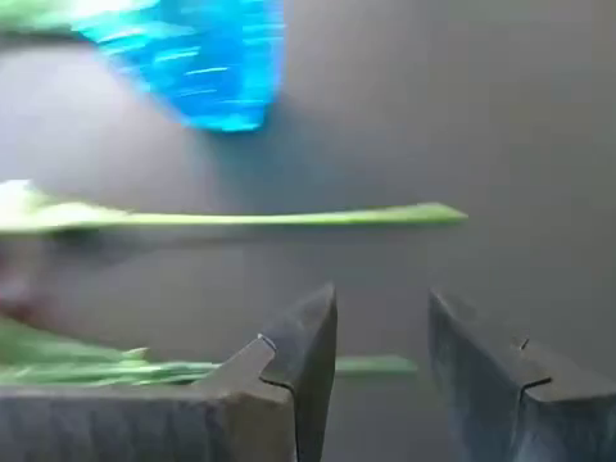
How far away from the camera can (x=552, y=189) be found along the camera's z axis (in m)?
0.235

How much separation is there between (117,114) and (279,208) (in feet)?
0.453

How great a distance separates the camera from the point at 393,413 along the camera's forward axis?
20.4 centimetres

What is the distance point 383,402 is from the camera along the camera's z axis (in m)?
0.207

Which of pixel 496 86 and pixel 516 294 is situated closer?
pixel 516 294

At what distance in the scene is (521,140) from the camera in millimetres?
249

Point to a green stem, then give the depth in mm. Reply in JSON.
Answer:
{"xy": [256, 220], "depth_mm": 253}

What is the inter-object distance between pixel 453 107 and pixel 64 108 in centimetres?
26.8

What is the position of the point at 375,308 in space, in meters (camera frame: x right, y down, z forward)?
(0.037, 0.042, 0.224)

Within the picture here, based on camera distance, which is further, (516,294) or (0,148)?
(0,148)

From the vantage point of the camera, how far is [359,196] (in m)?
0.250

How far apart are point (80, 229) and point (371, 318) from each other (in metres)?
0.185

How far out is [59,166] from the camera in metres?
0.288

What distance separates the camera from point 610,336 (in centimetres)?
20.1

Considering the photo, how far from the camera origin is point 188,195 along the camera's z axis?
26.6 centimetres

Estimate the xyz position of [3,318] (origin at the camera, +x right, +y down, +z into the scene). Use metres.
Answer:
(-0.170, 0.050, 0.249)

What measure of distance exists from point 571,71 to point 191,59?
242 millimetres

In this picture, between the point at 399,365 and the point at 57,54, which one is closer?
the point at 399,365
